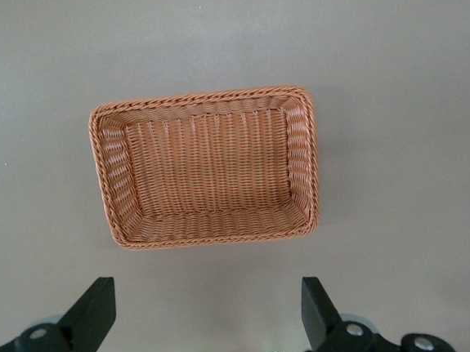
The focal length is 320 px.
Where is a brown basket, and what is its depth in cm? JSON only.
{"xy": [205, 168], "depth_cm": 54.8}
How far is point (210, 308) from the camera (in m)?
0.611
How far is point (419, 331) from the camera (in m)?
0.618
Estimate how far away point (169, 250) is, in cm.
58.5
